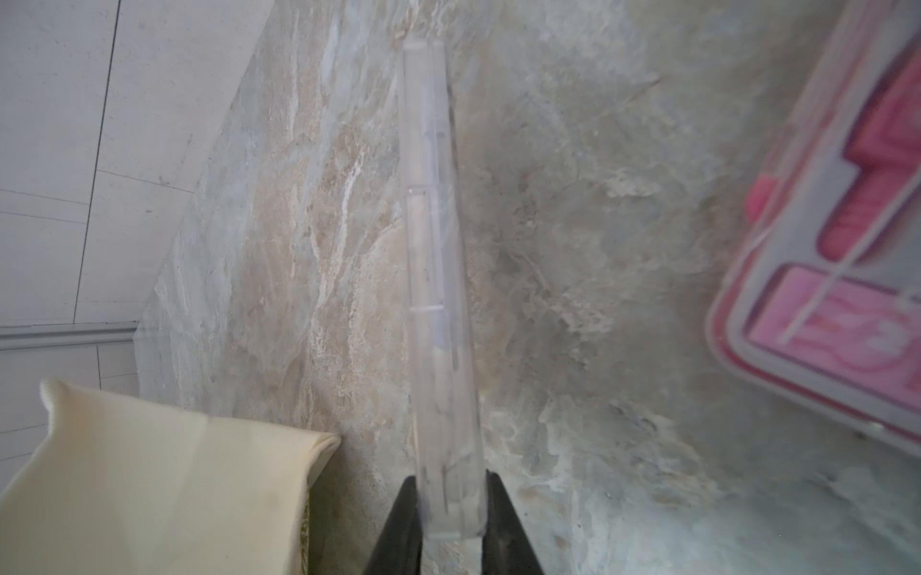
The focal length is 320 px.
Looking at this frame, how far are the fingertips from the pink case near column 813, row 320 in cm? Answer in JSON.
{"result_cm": 10.1}
